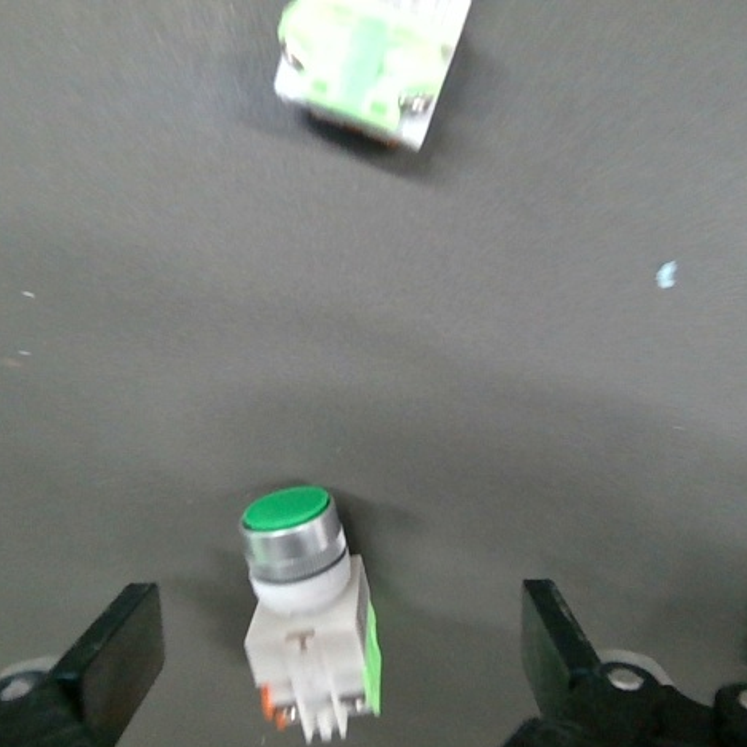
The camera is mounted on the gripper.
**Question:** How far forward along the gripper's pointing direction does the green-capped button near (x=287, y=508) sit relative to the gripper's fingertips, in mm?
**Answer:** About 7 mm.

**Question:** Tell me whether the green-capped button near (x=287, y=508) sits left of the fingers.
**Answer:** Yes.

